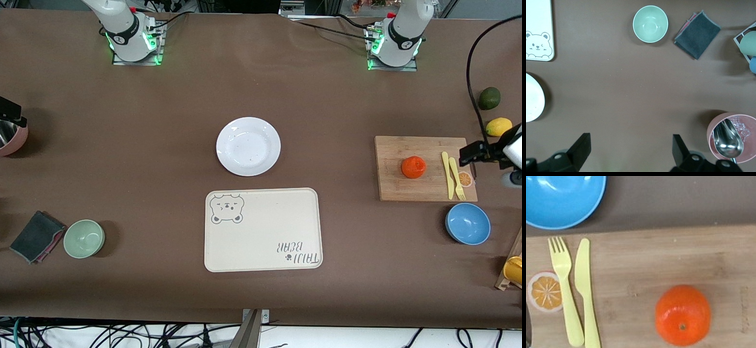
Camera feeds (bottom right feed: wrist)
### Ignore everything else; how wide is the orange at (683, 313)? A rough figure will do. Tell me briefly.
It's about 7 cm across.

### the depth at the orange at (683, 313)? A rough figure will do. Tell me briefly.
About 44 cm from the camera.

